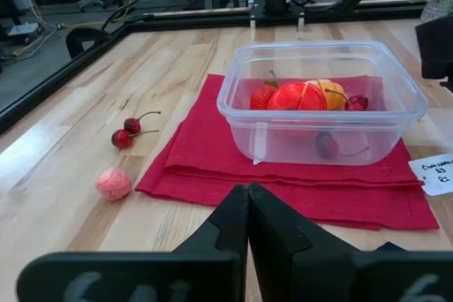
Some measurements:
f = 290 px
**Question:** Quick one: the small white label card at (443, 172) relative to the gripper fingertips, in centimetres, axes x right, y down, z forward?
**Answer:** (19.6, 0.6, 15.0)

